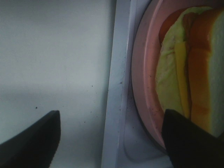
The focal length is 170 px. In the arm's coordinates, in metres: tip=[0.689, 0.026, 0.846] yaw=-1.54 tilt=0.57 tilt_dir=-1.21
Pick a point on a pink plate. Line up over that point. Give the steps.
Pink plate: at (143, 87)
Where the gripper would land: (67, 91)
Error right in the picture: about 0.051 m
Error up in the picture: about 0.012 m
Picture right, in the arm's axes = (cos(yaw), sin(yaw)) = (cos(-1.54), sin(-1.54)) = (0.031, -1.000)
Picture up, in the arm's axes = (-sin(yaw), cos(yaw)) = (1.000, 0.031)
Move = error right * picture right + error up * picture up = 0.051 * (0.031, -1.000) + 0.012 * (1.000, 0.031) = (0.014, -0.051) m
Goal = tip + move = (0.689, 0.026) + (0.014, -0.051) = (0.703, -0.025) m
Length of the move = sqrt(0.014^2 + (-0.051)^2) = 0.053 m
Lined up to begin with (within 0.02 m)? 0.053 >= 0.02, so no
